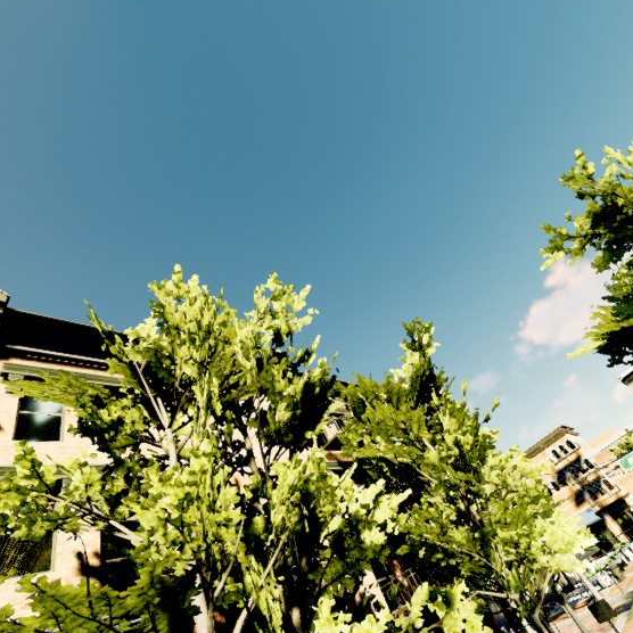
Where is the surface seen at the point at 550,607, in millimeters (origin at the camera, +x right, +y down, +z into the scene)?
(17738, 22104, 25920)

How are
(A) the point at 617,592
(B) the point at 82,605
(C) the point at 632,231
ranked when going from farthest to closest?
1. (A) the point at 617,592
2. (C) the point at 632,231
3. (B) the point at 82,605

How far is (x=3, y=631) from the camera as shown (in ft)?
10.3

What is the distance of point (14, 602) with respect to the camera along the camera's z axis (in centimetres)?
648

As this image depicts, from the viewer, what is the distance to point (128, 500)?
3.60m

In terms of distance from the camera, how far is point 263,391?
8309 mm

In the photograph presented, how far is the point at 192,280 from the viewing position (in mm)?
8692

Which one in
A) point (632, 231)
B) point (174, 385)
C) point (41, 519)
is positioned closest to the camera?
point (41, 519)

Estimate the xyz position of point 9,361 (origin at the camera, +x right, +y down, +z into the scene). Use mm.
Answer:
(-8207, 1252, 9960)

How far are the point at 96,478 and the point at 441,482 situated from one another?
27.7 feet

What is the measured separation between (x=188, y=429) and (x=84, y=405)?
1867 millimetres

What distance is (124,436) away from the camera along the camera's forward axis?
682cm

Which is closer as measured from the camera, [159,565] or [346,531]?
[159,565]

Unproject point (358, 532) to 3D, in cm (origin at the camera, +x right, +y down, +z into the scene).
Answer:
(61, 314, 510)

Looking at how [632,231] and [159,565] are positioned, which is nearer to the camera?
[159,565]

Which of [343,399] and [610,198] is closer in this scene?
[610,198]

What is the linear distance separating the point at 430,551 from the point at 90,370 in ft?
37.6

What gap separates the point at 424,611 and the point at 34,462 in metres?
12.4

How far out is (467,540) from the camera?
8963 millimetres

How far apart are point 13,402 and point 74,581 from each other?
460 cm

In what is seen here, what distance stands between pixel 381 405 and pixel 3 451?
9.67 metres

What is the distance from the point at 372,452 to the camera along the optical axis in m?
11.2

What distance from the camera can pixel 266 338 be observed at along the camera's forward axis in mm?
8348
